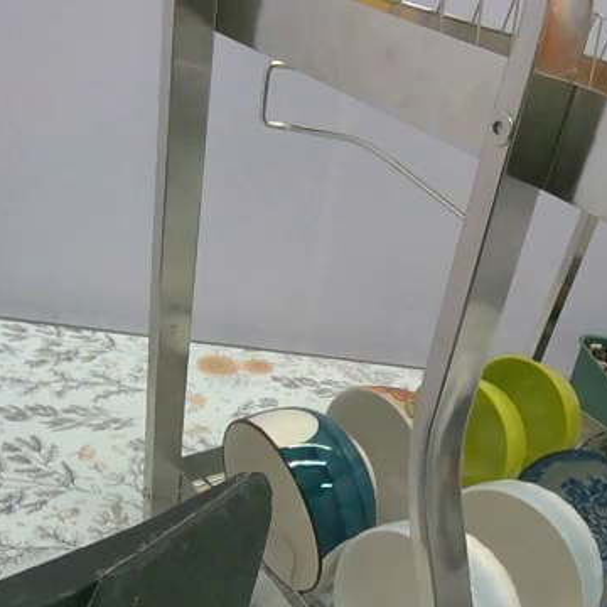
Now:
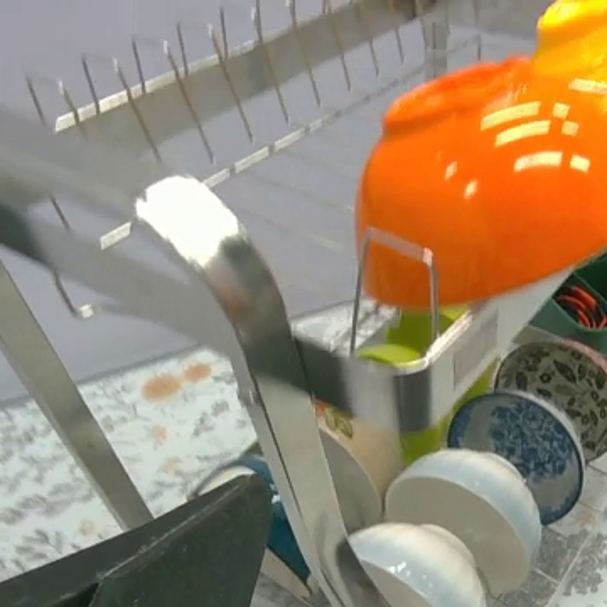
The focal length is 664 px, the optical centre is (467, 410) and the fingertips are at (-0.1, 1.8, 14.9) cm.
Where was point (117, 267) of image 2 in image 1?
[366, 34]
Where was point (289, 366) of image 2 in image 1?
[547, 126]
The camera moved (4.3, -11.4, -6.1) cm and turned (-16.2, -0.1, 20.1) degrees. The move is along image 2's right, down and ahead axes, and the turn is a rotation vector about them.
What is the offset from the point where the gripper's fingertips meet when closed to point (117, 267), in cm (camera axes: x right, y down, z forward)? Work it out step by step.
In image 1: (366, 34)
Lens distortion: small
With the camera's turn undone = (366, 34) rotated by (16.2, 0.1, -20.1) degrees = (155, -187)
Shift in y = -187 - 267 = -454 px
Pixels from centre = -187 - 410 = -597 px
Depth = (focal length × move down - pixels from centre × move ahead) / shift = (664 × (-11.4) - (-597) × (-6.1)) / (-454) = (-7569.6 - 3641.7) / (-454) = -11211.3 / (-454) = 24.7 cm
Right of the camera ≈ -13.2 cm
Down from the camera ≈ -5.4 cm
From the fingertips = (right, down, depth) - fingertips = (-13.2, -5.4, 24.7) - (-0.1, 1.8, 14.9) = (-13.1, -7.2, 9.8) cm
Is that point where the fingertips would close? no
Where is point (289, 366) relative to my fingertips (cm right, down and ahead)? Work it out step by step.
In image 1: (547, 126)
Lens distortion: small
With the camera's turn undone = (547, 126) rotated by (16.2, 0.1, -20.1) degrees = (404, -144)
Shift in y = -144 - 366 = -510 px
Pixels from centre = -144 - 410 = -554 px
Depth = (focal length × move down - pixels from centre × move ahead) / shift = (664 × (-11.4) - (-554) × (-6.1)) / (-510) = (-7569.6 - 3379.4) / (-510) = -10949 / (-510) = 21.5 cm
Right of the camera = (x - centre x) × depth / focal length = (289 - 467) × 21.5 / 664 = -5.8 cm
Down from the camera = (y - centre y) × depth / focal length = (366 - 410) × 21.5 / 664 = -1.4 cm
From the fingertips = (right, down, depth) - fingertips = (-5.8, -1.4, 21.5) - (-0.1, 1.8, 14.9) = (-5.7, -3.2, 6.6) cm
Is that point where the fingertips would close? no
